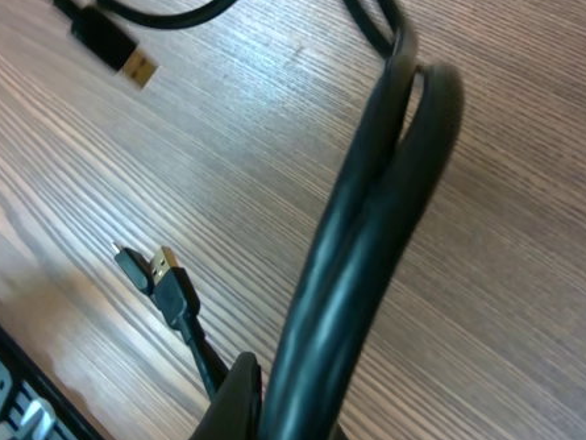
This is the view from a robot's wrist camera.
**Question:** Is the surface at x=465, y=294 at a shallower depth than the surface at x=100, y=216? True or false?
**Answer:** true

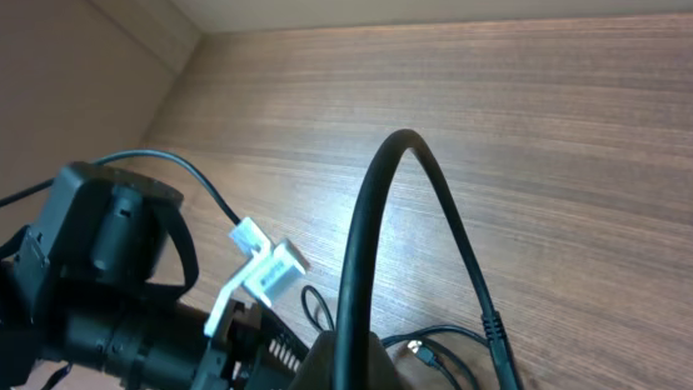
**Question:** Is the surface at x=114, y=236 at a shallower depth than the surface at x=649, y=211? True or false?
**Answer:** true

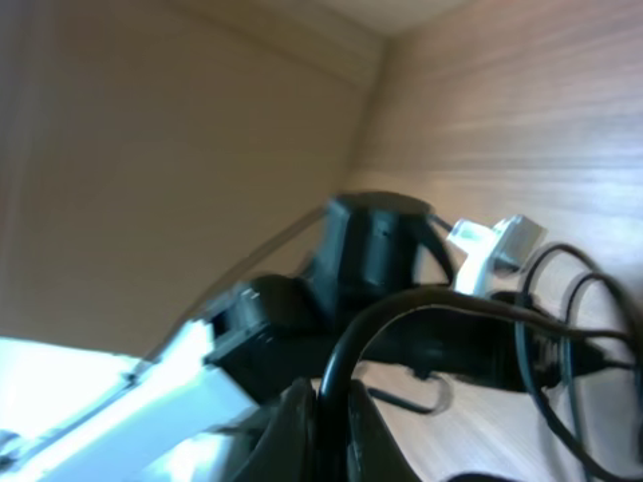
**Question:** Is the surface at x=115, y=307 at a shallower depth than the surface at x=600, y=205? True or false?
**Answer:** false

